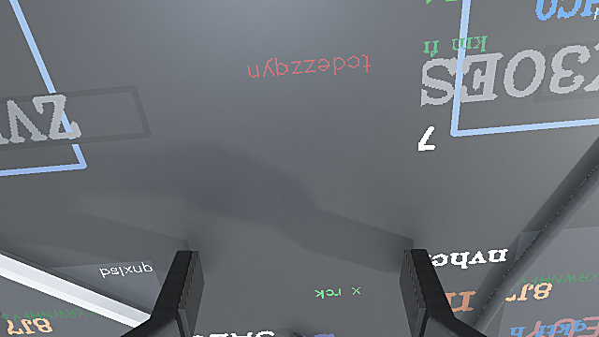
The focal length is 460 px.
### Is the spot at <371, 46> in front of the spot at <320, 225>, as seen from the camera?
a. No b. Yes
b

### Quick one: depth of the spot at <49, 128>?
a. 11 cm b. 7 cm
a

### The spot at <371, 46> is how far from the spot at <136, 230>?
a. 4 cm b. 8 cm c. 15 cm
b

